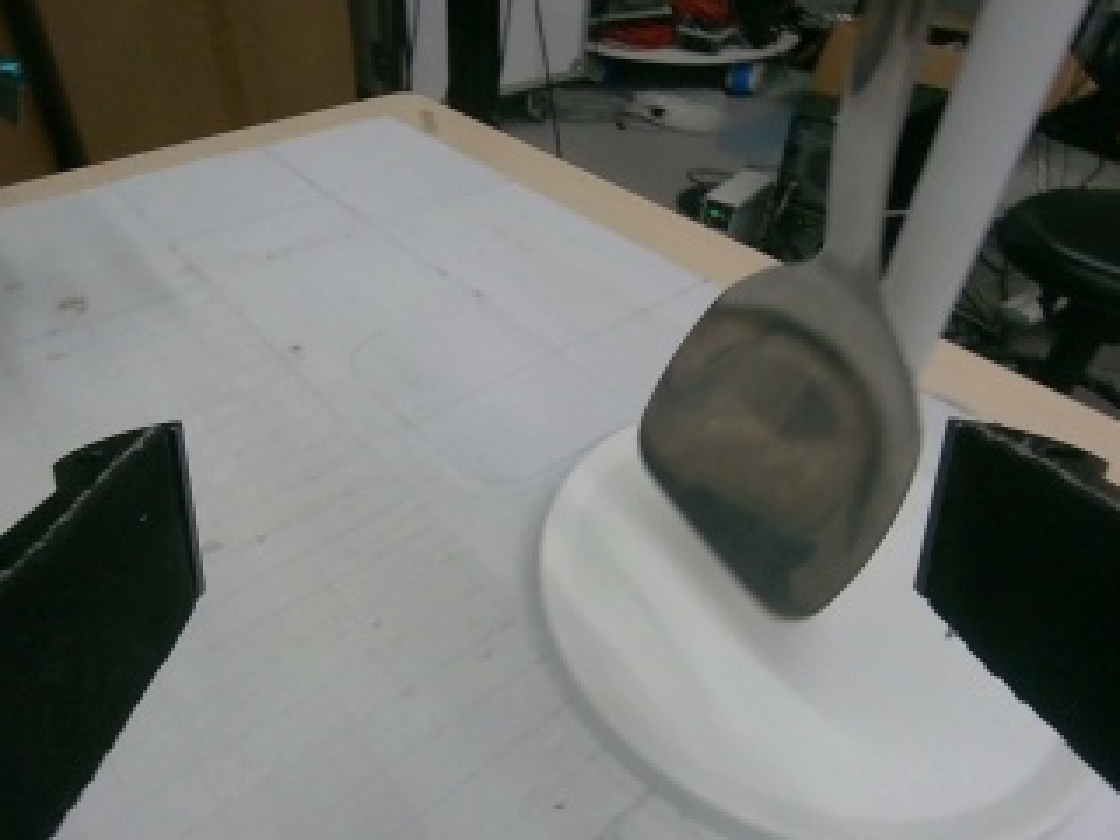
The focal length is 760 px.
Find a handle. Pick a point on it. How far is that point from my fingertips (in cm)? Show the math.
Where the fingertips would meet: pixel (536, 463), depth: about 11.2 cm
Handle: pixel (1013, 40), depth: about 16.9 cm
Forward = object depth - fingertip depth = 16.9 - 11.2 = 5.7 cm
Right of the fingertips: about 11.1 cm
Down from the fingertips: about -9.1 cm
Straight-line distance = sqrt(forward^2 + right^2 + down^2) = sqrt(5.7^2 + 11.1^2 + (-9.1)^2) = 15.4 cm
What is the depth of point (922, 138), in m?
1.577
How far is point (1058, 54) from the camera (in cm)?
16.8
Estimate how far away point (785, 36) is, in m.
2.874
